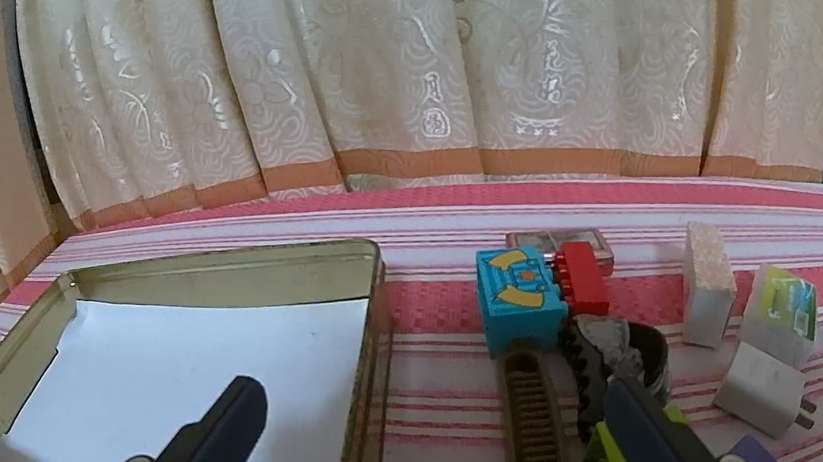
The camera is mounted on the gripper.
Does the blue block at [521, 305] surpass 90 mm in width?
No
the depth at the blue block at [521, 305] in millimetres? Answer in a sentence.
The blue block at [521, 305] sits about 208 mm away.
Please give distance of the blue block at [521, 305] from the gold metal tray at [332, 269]. (Unit: millimetres) Tell me briefly.
Around 110 mm, point to point.
